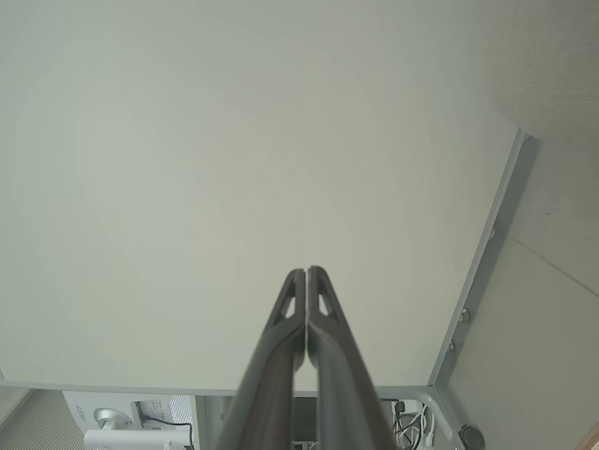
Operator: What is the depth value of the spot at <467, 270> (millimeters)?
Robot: 720
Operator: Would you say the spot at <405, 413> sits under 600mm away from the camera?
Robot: no
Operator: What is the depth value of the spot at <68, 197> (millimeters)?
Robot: 608
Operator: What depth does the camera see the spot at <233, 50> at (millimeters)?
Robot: 549
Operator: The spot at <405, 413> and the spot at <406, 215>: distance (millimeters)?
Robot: 845
